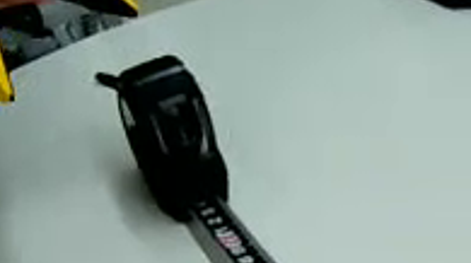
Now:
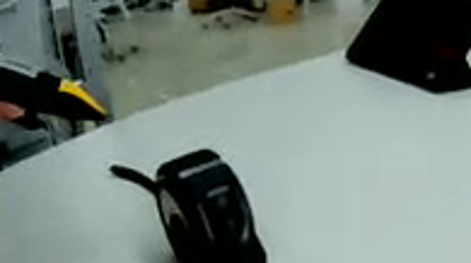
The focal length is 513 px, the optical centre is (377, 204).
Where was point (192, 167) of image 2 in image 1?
[150, 74]
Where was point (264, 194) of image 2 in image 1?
[245, 105]
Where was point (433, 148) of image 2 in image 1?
[436, 66]
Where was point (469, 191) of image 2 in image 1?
[468, 116]
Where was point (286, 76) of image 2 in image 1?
out of view
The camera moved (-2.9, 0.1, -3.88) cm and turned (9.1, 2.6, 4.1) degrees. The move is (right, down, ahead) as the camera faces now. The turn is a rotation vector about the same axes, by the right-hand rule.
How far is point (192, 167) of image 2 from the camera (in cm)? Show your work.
In image 1: (150, 74)
Lens distortion: too large to triangulate
Estimated depth ≈ 30.9 cm
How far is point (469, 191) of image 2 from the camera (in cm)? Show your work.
In image 1: (468, 116)
Lens distortion: small
Without the rotation = (468, 116) rotated by (-9.1, -2.6, -4.1) degrees = (439, 193)
Shift in x = 439 − 469 = -30 px
Pixels from centre = 439 − 377 = 62 px
Depth = (focal length × move right − pixels from centre × move ahead) / shift = (513 × (-2.9) − 62 × (-3.88)) / (-30) = (-1487.7 − (-240.56)) / (-30) = -1247.14 / (-30) = 41.6 cm
